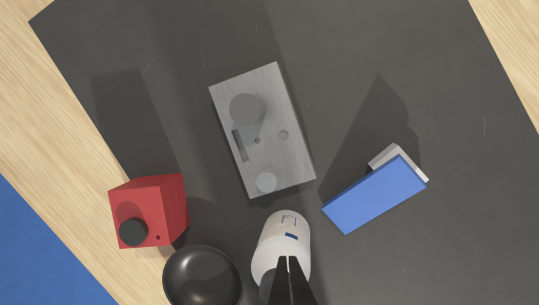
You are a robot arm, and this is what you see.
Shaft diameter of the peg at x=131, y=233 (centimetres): 2.9
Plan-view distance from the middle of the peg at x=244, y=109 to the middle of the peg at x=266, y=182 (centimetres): 7.6
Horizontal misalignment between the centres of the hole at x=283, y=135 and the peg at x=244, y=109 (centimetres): 4.3
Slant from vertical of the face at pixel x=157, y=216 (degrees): 90
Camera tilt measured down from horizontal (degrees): 78
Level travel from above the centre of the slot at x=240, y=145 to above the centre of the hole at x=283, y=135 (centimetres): 4.8
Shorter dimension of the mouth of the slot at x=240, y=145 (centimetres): 0.8
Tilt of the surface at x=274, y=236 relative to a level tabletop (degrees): 90
